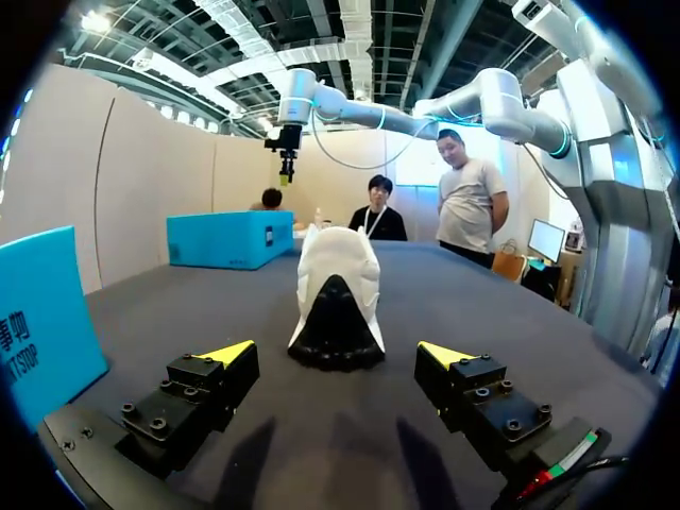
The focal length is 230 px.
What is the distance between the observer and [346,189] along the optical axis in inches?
94.55

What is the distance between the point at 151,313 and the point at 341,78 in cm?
557.6

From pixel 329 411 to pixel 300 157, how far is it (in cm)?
280.8

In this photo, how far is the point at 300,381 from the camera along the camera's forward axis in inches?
6.55

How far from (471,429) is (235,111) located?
6400 millimetres

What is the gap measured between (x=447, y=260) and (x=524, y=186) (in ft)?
7.34

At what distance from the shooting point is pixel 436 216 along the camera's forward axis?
1.88m

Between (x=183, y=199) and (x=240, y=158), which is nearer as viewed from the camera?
(x=183, y=199)

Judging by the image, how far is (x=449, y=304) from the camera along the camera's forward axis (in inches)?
12.96

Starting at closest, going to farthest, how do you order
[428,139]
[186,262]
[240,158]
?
[186,262] < [428,139] < [240,158]

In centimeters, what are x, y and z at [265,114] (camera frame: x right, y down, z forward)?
(-188.5, -376.9, 470.1)

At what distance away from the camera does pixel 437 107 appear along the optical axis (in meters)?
0.59

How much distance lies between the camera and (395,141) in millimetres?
2152

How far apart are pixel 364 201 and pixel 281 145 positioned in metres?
1.85

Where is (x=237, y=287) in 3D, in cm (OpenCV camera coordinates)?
(-19.0, 5.1, 39.3)

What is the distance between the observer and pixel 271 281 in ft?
1.44

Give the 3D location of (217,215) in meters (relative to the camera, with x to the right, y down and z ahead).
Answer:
(-0.294, -0.110, 0.485)

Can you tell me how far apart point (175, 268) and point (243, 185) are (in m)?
2.31

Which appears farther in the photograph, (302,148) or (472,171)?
(302,148)

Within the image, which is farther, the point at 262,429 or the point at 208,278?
the point at 208,278

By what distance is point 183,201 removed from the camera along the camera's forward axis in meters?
1.82

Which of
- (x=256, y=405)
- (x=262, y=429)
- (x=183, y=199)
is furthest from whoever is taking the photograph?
(x=183, y=199)

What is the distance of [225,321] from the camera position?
25.9cm
